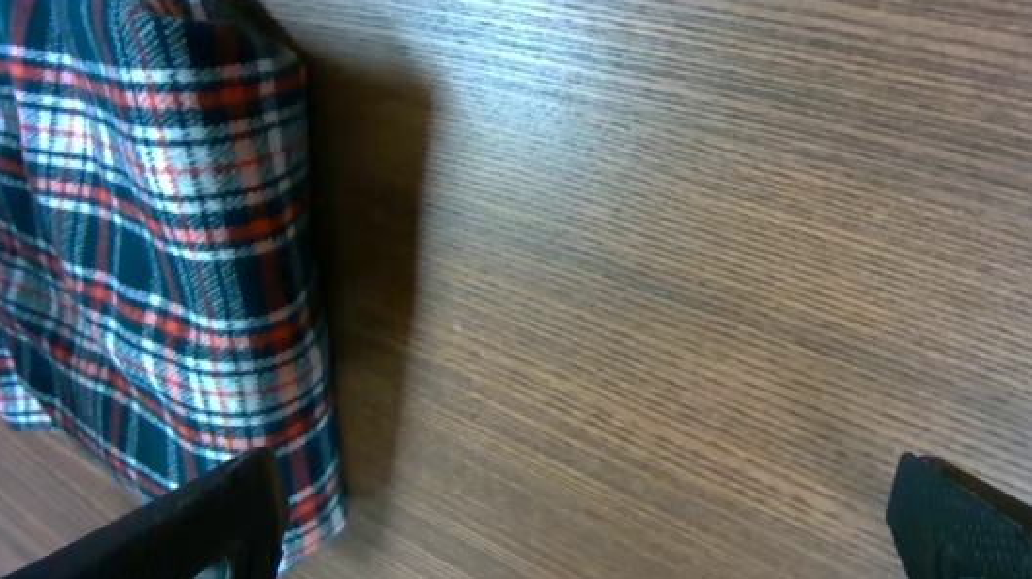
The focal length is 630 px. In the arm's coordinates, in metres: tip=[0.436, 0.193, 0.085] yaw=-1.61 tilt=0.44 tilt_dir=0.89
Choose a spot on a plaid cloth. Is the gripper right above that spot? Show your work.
Plaid cloth: pixel (156, 333)
Where the gripper would land: (718, 320)
Error right in the picture: about -0.177 m
Error up in the picture: about -0.013 m
Picture right, in the arm's axes = (cos(yaw), sin(yaw)) = (cos(-1.61), sin(-1.61)) = (-0.039, -0.999)
Picture up, in the arm's axes = (-sin(yaw), cos(yaw)) = (0.999, -0.039)
Move = error right * picture right + error up * picture up = -0.177 * (-0.039, -0.999) + (-0.013) * (0.999, -0.039) = (-0.006, 0.177) m
Target = tip + move = (0.436, 0.193) + (-0.006, 0.177) = (0.430, 0.370) m
Distance to move = sqrt((-0.006)^2 + 0.177^2) = 0.177 m
Lined up (within 0.02 m)? 0.177 >= 0.02, so no
